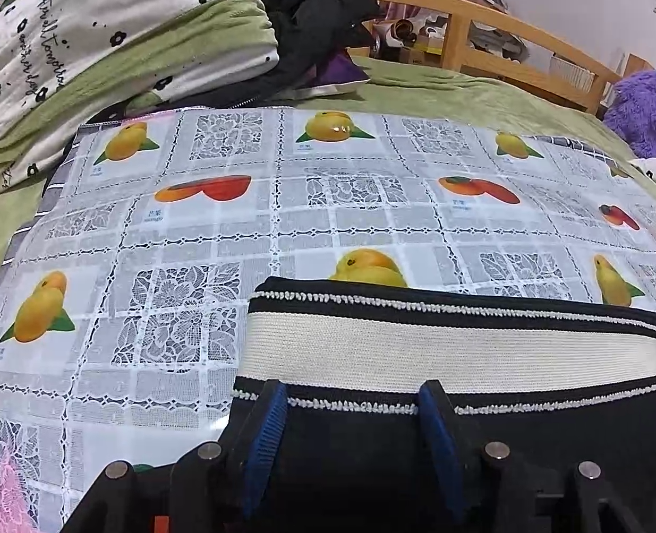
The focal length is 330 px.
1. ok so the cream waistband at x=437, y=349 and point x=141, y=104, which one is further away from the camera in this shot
Point x=141, y=104 is farther.
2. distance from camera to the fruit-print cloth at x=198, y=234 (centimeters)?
22 centimeters or so.
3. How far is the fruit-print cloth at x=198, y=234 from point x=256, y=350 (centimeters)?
Straight line: 13 centimeters.
